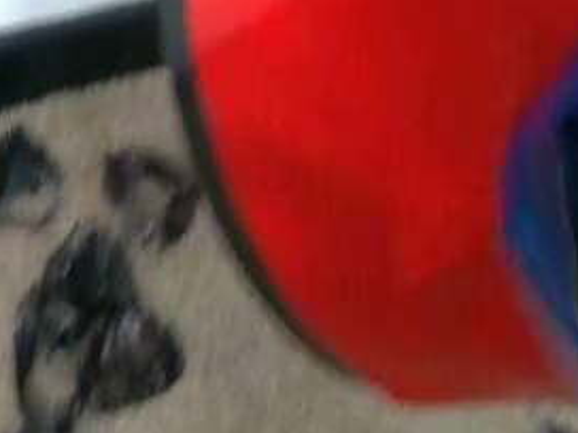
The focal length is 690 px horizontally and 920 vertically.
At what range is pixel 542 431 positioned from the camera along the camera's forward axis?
1.501 feet

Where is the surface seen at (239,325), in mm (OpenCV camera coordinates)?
(-32, 51, 437)

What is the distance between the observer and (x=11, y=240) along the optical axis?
1.363ft

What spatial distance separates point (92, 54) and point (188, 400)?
184 millimetres

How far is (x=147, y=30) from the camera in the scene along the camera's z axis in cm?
46.4

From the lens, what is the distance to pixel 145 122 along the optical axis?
476 mm

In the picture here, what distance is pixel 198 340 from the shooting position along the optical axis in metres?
0.427

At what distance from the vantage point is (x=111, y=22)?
445 mm

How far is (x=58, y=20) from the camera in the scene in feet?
1.399

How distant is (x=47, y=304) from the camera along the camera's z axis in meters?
0.402

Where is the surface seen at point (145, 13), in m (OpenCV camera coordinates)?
(-0.097, -0.102, 0.453)

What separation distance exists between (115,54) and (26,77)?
2.44 inches

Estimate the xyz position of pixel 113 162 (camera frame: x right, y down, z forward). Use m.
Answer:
(-0.118, -0.027, 0.456)

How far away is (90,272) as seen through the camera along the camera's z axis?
1.365 ft
